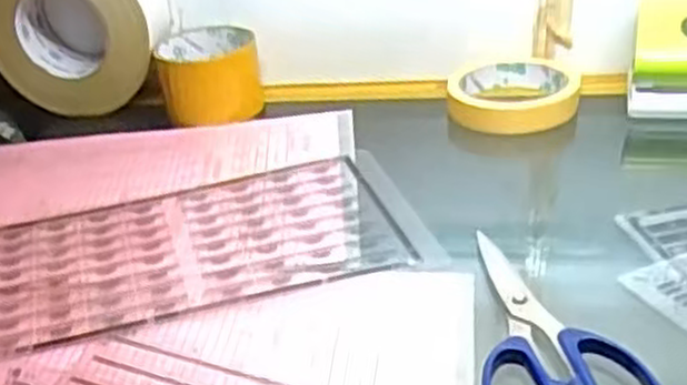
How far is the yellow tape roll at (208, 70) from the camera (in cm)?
69.5
